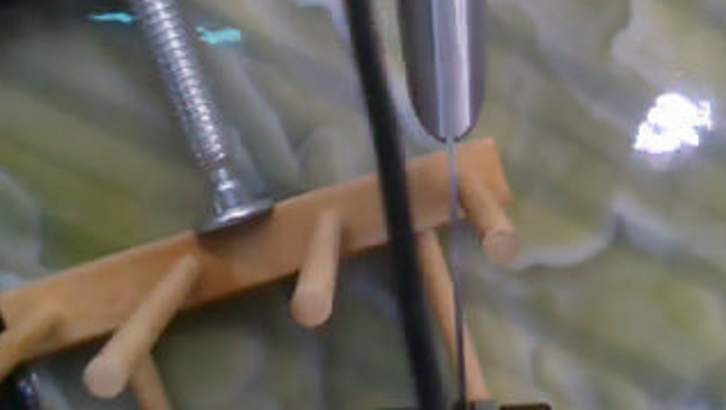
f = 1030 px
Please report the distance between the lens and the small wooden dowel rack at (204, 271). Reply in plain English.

About 318 mm.

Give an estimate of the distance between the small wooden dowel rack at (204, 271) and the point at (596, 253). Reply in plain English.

Somewhere around 126 mm.

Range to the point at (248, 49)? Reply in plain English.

Its depth is about 327 mm.

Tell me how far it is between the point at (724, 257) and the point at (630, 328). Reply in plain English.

Approximately 40 mm.

